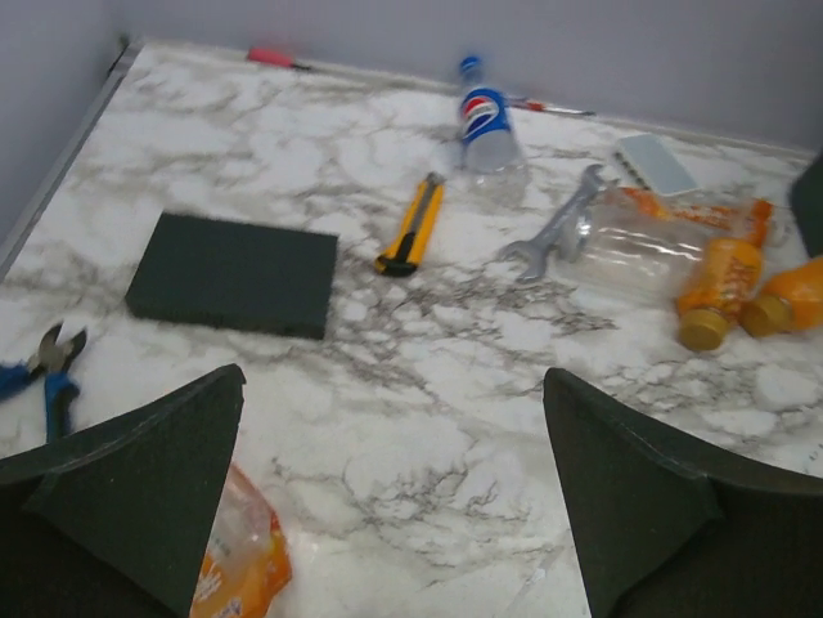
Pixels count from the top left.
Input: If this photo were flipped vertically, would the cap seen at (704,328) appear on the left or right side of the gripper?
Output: right
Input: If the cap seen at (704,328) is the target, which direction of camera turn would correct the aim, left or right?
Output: right
